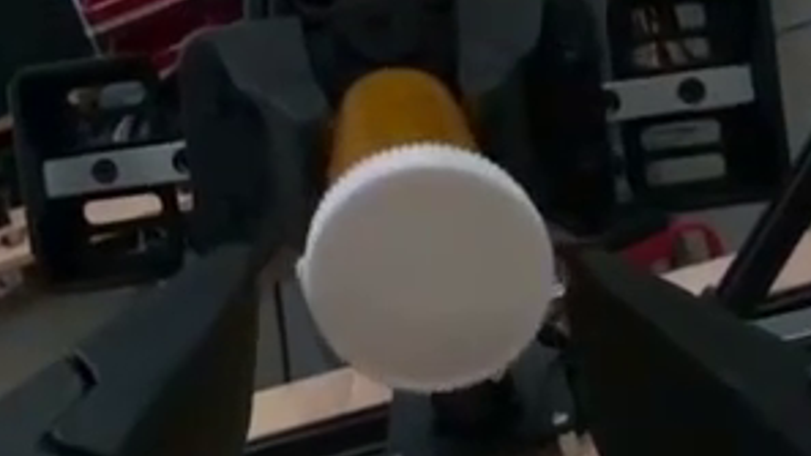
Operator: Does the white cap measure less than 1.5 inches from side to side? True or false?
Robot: True.
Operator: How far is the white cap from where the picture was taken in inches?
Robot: 3.6
